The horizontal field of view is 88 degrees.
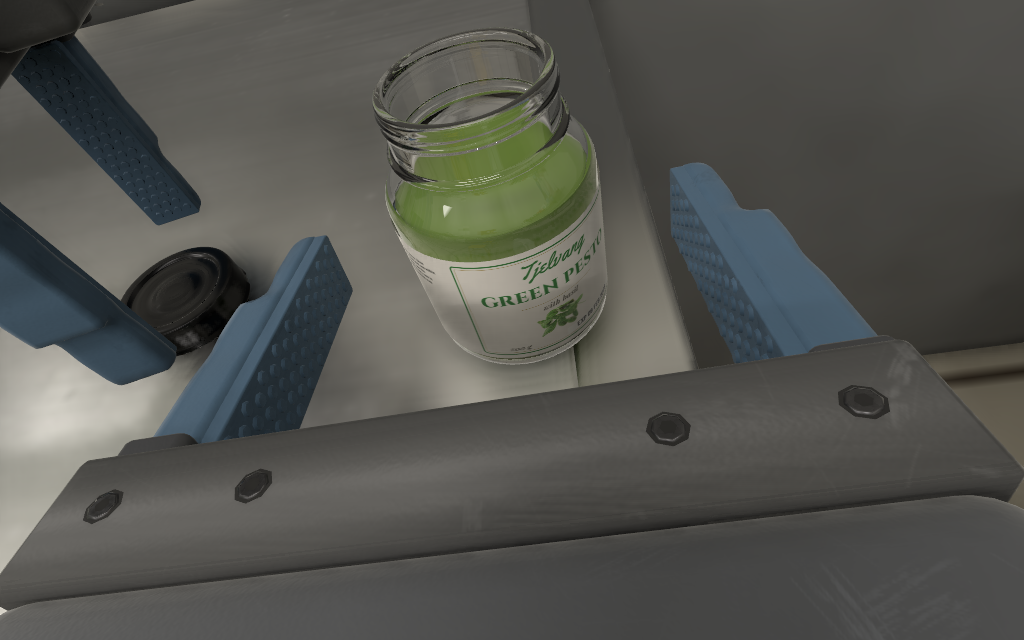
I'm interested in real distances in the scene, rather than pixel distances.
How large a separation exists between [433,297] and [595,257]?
0.05 meters

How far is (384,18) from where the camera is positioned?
37.2 centimetres

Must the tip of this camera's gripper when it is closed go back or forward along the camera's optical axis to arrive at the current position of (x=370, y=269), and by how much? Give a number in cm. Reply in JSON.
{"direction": "forward", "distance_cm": 6.8}

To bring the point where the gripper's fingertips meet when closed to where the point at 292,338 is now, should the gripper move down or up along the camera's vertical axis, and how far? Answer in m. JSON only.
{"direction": "down", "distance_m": 0.029}

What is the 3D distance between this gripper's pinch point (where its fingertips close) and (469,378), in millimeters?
53

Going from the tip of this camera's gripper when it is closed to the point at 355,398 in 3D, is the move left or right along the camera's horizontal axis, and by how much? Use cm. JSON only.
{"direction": "left", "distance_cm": 5.0}

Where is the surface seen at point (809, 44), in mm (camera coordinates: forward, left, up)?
(546, -306, 284)

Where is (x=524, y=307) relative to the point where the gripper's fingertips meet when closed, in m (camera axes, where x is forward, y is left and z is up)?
(-0.002, -0.007, -0.021)

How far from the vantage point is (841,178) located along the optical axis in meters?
0.68

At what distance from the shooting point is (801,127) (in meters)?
0.62

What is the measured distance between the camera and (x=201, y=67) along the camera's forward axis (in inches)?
15.05

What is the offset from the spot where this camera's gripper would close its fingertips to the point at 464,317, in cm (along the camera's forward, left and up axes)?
(0.6, 1.0, -2.4)

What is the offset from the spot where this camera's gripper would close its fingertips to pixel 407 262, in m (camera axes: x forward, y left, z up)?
(0.066, 0.039, -0.001)

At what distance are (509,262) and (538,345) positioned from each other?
3.8 centimetres

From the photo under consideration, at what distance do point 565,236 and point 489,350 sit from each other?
4.9 centimetres

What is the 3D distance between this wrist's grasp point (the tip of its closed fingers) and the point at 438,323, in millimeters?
56

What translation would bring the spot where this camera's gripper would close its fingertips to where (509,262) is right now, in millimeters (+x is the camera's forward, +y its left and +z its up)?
(-17, -3, -10)

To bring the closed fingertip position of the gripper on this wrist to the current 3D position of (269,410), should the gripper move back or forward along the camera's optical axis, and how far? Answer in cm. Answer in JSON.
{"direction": "back", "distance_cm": 4.3}

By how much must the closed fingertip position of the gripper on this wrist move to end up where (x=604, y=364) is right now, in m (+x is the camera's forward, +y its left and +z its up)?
(0.020, -0.033, -0.039)

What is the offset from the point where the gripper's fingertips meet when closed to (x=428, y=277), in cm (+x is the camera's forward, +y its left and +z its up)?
(-0.1, 2.0, -1.3)
